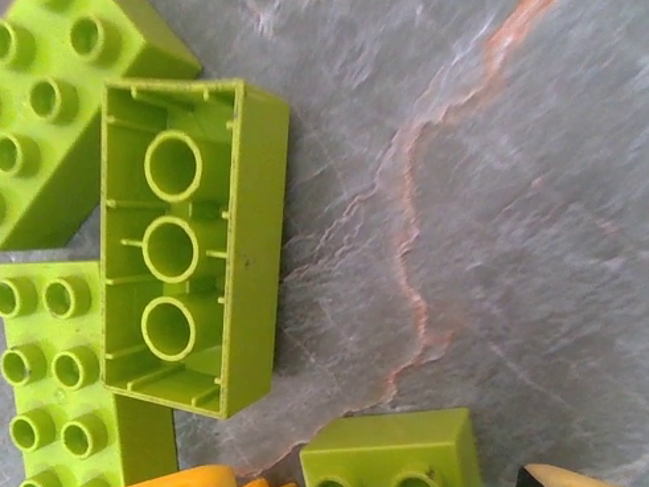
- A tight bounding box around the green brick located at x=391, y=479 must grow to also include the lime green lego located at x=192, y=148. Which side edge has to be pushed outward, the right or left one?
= left
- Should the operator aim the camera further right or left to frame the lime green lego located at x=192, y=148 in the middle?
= left
